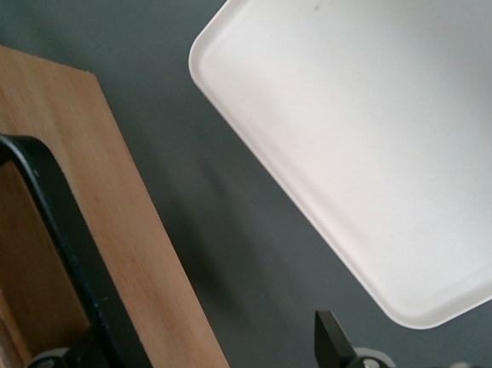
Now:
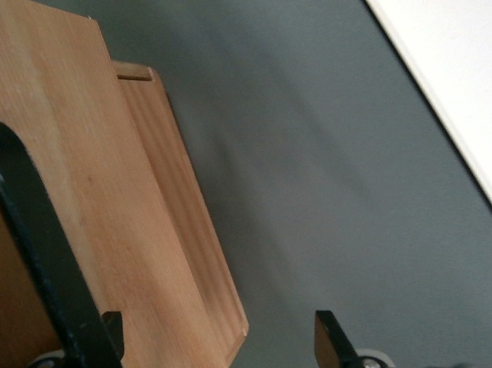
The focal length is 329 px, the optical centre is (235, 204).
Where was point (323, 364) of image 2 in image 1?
on the gripper
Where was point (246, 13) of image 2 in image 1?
[134, 114]
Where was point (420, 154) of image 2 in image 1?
[276, 210]
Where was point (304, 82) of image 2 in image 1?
[183, 162]
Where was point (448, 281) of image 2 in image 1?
hidden
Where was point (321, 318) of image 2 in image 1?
on the gripper
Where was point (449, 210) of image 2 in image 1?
[306, 253]
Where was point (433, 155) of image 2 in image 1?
[285, 210]
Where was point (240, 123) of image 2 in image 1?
hidden
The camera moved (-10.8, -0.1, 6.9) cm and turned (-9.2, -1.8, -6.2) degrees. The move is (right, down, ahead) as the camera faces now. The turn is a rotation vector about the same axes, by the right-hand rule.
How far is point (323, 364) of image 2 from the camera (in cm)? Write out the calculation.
Same point in image 1: it moves with the camera, so can't triangulate
Estimated depth ≈ 12.2 cm
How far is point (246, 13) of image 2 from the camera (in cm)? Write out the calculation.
Same point in image 1: (134, 114)
Lens distortion: small
Corrected for the turn = (134, 114) rotated by (9.2, 1.8, 6.2) degrees = (153, 45)
Shift in x = 153 - 246 = -93 px
Pixels from centre = 153 - 235 = -82 px
Depth = (focal length × move right - pixels from centre × move ahead) / shift = (329 × (-10.8) - (-82) × 6.9) / (-93) = (-3553.2 - (-565.8)) / (-93) = -2987.4 / (-93) = 32.1 cm
